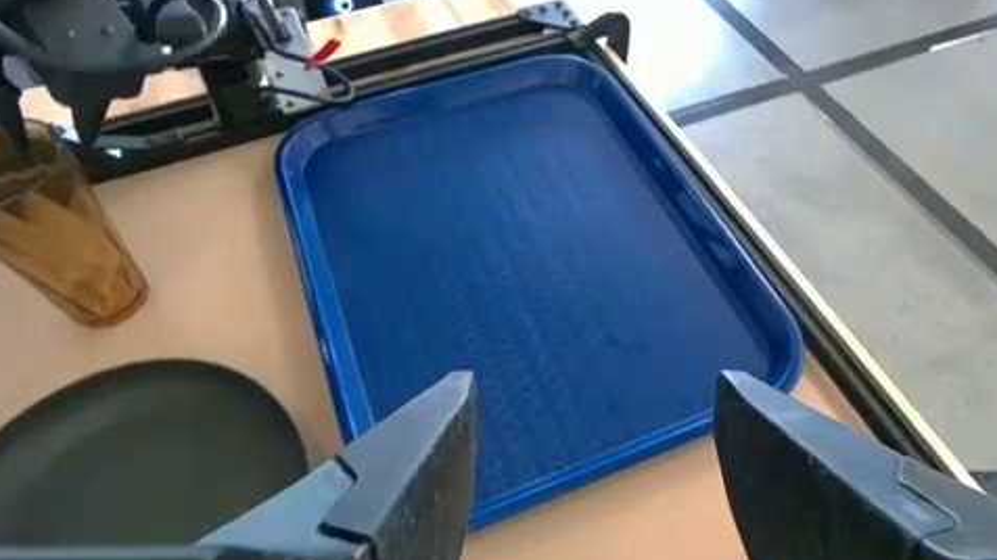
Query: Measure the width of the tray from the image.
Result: 36.0 cm
